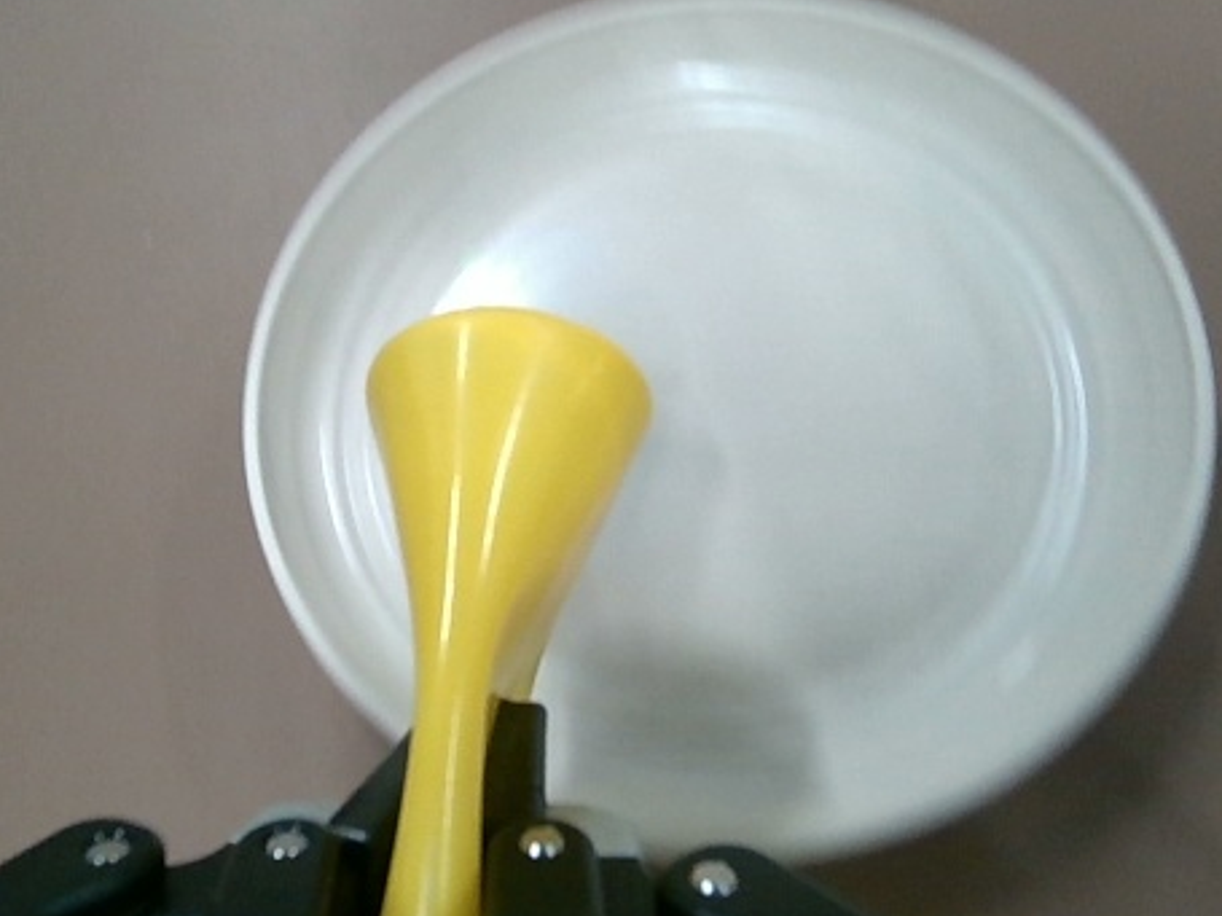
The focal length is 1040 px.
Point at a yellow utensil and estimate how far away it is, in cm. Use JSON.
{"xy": [511, 415], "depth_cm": 14.5}
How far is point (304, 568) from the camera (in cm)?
21.7
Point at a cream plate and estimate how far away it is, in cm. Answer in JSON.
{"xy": [898, 541], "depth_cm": 21.3}
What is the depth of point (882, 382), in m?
0.229
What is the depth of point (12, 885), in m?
0.106
